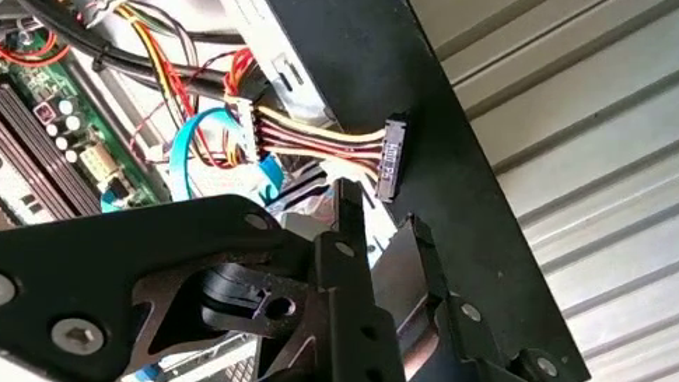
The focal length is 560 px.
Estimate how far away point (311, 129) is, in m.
0.169
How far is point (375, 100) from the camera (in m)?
0.168
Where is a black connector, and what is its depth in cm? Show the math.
Pixel: (395, 128)
Endpoints: (385, 200), (397, 115)
Size in the image = √((397 - 385)² + (200 - 115)²) = 86 px
Real size ≈ 2.5 cm
Depth = focal length · real size / size in the image = 560 · 2.5 / 86 = 16.3 cm
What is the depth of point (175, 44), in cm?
32.0
